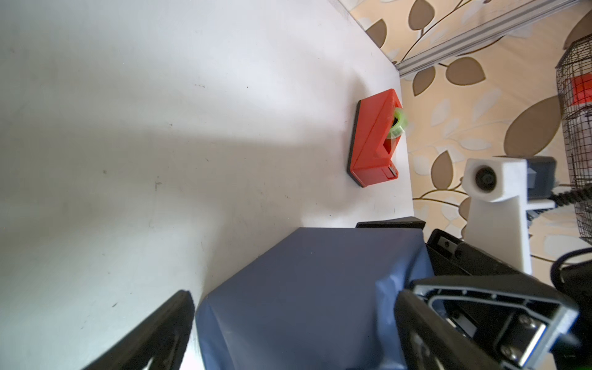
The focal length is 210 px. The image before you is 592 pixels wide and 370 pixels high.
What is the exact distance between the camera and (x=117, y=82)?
137 mm

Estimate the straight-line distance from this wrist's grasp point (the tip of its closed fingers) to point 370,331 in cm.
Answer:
3.8

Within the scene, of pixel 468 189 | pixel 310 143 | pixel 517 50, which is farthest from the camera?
pixel 517 50

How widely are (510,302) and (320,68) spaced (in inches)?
12.60

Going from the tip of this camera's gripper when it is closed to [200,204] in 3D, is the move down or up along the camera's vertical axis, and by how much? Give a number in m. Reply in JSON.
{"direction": "up", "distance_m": 0.036}

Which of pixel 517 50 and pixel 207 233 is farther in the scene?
pixel 517 50

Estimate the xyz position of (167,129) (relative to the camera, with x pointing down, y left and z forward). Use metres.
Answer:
(-0.040, 0.097, 0.156)

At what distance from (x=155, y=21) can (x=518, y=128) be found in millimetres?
774

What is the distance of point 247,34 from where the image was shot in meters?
0.221

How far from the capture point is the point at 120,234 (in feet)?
0.430

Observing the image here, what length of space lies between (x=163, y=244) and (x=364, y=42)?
0.519 m

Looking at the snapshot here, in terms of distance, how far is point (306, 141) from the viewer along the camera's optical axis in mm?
278

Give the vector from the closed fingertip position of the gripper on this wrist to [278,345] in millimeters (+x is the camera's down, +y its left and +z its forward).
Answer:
(24, 7, 9)

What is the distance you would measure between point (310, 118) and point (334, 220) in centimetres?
14.5

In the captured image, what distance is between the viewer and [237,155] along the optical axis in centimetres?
19.9

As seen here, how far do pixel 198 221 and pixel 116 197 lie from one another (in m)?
0.054

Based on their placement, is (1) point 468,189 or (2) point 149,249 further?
(1) point 468,189

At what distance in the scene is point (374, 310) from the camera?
0.338 feet

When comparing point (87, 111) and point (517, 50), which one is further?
point (517, 50)

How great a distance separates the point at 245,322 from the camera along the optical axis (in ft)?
0.405

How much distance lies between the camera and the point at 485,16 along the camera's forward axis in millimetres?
516

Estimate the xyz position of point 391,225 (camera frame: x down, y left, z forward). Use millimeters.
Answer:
(41, -105, 225)

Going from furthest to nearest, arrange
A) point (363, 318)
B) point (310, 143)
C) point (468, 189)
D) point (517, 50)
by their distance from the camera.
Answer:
point (517, 50)
point (310, 143)
point (468, 189)
point (363, 318)

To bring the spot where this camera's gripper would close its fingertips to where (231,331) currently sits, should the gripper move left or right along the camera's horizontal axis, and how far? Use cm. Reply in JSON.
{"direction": "left", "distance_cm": 3.8}

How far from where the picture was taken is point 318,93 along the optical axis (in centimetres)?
31.0

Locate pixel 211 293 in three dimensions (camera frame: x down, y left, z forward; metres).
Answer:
(0.082, 0.067, 0.166)

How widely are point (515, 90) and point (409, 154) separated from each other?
0.278 m
